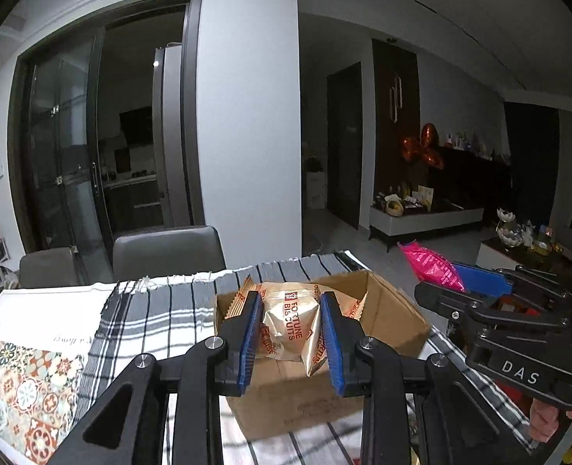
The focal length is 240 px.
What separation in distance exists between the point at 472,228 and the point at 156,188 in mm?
4474

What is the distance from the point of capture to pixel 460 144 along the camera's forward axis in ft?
7.947

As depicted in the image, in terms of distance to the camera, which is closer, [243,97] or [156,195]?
[243,97]

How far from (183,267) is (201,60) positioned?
1115 millimetres

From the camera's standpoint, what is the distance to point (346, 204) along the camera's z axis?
3.159 metres

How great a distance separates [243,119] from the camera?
120.3 cm

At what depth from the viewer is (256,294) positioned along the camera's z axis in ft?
0.380

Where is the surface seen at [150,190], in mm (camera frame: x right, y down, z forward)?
(-1853, -586, 2863)

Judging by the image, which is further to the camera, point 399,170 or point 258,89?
point 399,170

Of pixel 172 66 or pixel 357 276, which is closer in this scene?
pixel 357 276

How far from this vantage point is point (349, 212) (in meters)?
3.102

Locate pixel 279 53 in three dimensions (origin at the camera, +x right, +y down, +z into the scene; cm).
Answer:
(-4.0, -102.7, 110.0)

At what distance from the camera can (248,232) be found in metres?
1.445

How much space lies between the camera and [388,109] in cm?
212.9

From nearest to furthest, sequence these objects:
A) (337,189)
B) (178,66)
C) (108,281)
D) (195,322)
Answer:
1. (195,322)
2. (178,66)
3. (108,281)
4. (337,189)

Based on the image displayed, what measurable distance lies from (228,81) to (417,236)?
2.450m

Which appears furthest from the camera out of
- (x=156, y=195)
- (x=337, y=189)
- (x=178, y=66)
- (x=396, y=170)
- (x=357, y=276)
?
(x=337, y=189)

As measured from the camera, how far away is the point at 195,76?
1.044m

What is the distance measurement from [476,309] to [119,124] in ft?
12.654

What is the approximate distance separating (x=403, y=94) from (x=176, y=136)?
7.643 feet

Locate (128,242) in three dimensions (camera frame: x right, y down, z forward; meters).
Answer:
(-0.487, 0.029, 0.627)

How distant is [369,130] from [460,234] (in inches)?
72.11

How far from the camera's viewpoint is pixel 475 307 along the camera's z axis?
0.090 m
